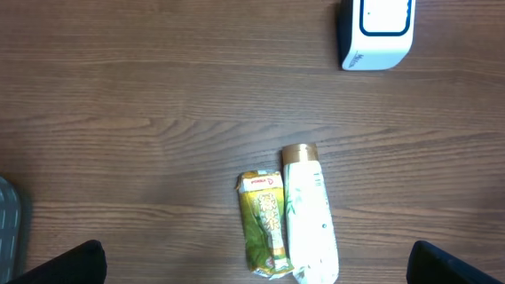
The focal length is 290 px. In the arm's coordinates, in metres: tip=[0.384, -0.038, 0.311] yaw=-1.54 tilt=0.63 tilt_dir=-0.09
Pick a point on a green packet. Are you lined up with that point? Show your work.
Green packet: at (261, 185)
Where the gripper would land if lowered vertically: (230, 216)
Gap right in the image ≈ 0.037 m
Gap up in the image ≈ 0.043 m
Image right, in the arm's axes = (cos(yaw), sin(yaw)) = (cos(-1.54), sin(-1.54)) = (0.031, -1.000)
Image up, in the arm's axes = (-sin(yaw), cos(yaw)) = (1.000, 0.031)
Move = gap right × image right + gap up × image up = 0.037 × (0.031, -1.000) + 0.043 × (1.000, 0.031) = (0.044, -0.036) m
Target = tip + move = (0.384, -0.038) + (0.044, -0.036) = (0.428, -0.074) m
Length of the move = √(0.044² + (-0.036)²) = 0.057 m
Lined up (within 0.02 m)? 0.057 ≥ 0.02, so no
